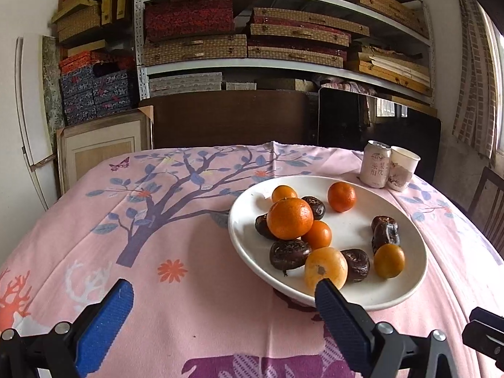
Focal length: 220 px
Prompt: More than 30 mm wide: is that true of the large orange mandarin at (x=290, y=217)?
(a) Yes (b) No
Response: a

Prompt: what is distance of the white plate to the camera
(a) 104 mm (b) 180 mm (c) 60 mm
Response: b

